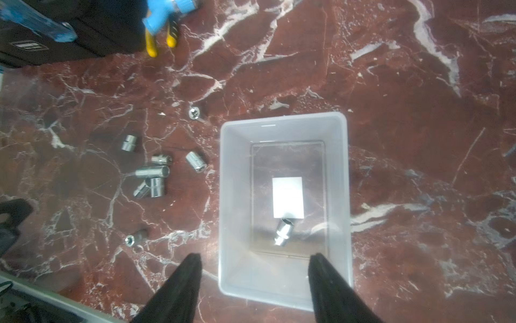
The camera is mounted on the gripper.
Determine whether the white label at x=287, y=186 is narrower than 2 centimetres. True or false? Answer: False
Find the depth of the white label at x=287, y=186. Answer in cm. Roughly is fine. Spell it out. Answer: Twenty-two centimetres
